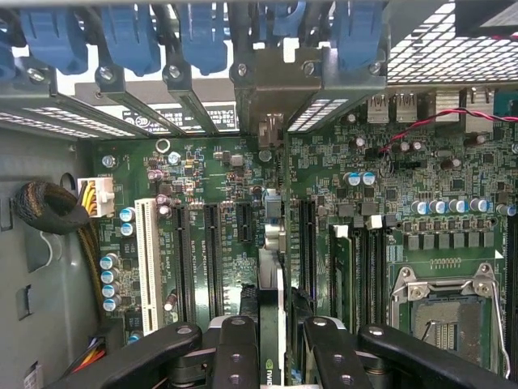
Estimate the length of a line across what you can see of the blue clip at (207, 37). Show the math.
Physical size ≈ 1.1 cm
Opposite edges: (182, 41), (223, 36)
Size in pixels = √((223 − 182)² + (41 − 36)²) = 41 px
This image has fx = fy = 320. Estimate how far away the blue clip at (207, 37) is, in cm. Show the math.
Depth = focal length × physical size / size in pixels = 320 × 1.1 / 41 = 8.6 cm
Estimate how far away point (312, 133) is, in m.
0.206
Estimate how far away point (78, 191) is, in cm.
17.6
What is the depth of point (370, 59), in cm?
8.9
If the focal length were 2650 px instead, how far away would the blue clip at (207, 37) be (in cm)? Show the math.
Depth = focal length × physical size / size in pixels = 2650 × 1.1 / 41 = 71.1 cm
